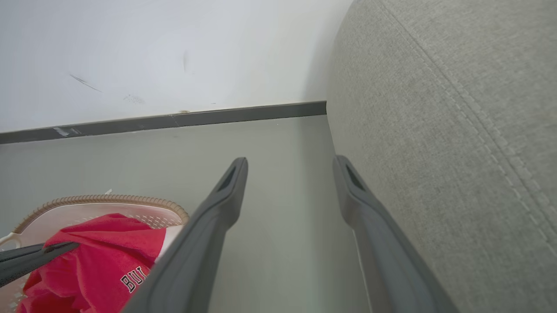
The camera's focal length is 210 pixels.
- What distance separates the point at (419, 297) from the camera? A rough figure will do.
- 5cm
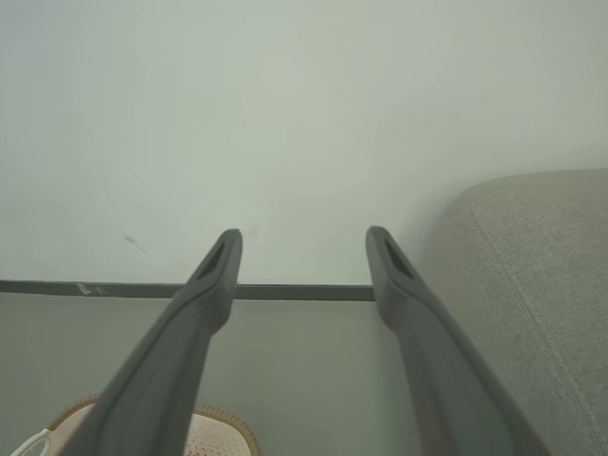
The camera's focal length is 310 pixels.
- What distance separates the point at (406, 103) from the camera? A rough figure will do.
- 39cm
